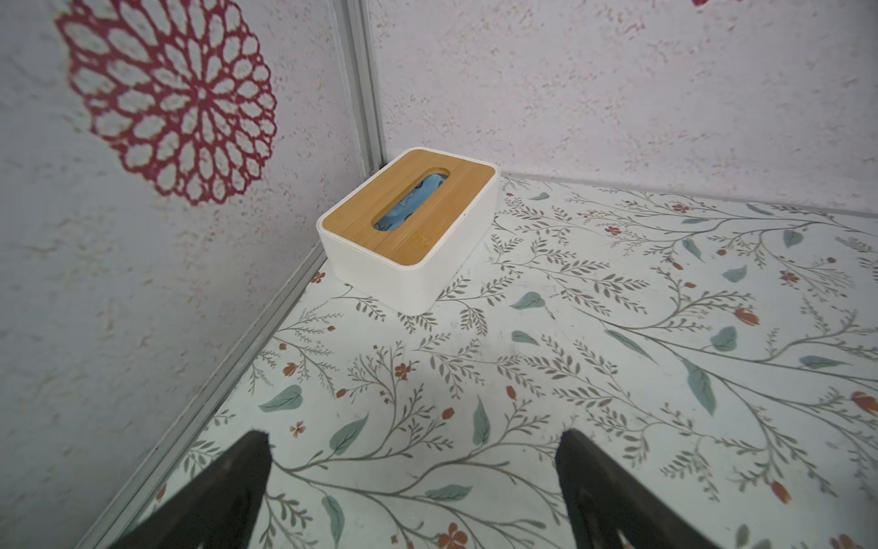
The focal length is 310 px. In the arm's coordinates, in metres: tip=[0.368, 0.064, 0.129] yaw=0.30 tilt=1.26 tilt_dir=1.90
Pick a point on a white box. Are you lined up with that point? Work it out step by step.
White box: at (409, 222)
Going straight down, the gripper lands at: (442, 521)
Gap right in the image ≈ -0.018 m
Gap up in the image ≈ 0.195 m
Image right, in the arm's axes = (cos(yaw), sin(yaw)) = (cos(0.30), sin(0.30)) = (0.955, 0.296)
Image up, in the arm's axes = (-sin(yaw), cos(yaw)) = (-0.296, 0.955)
Move = gap right × image right + gap up × image up = -0.018 × (0.955, 0.296) + 0.195 × (-0.296, 0.955) = (-0.075, 0.181) m
New position = tip + move = (0.368, 0.064) + (-0.075, 0.181) = (0.293, 0.245) m
Distance to move = √((-0.075)² + 0.181²) = 0.196 m
Lined up (within 0.02 m)? 0.196 ≥ 0.02, so no
